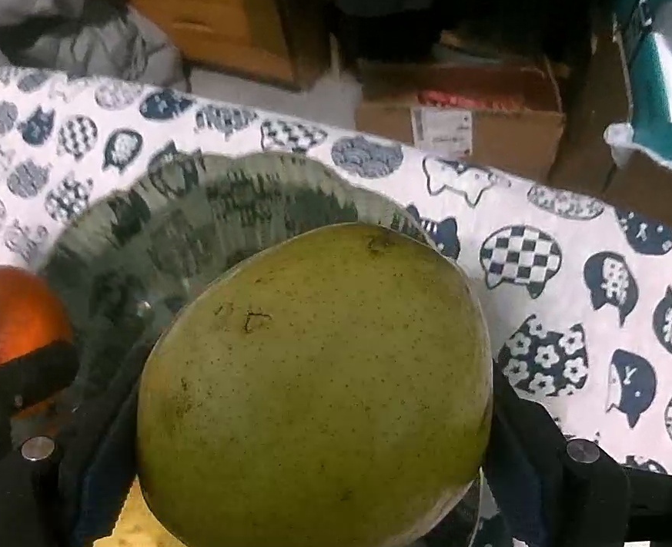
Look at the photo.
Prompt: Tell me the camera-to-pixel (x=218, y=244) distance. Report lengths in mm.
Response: 263 millimeters

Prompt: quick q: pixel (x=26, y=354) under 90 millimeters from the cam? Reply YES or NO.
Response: NO

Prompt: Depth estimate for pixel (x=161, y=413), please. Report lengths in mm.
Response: 83 millimeters

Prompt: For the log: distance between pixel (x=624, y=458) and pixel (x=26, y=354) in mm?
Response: 258 millimeters

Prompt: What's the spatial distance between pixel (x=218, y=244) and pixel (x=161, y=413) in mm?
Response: 189 millimeters

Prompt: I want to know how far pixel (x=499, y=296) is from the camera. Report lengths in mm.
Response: 217 millimeters

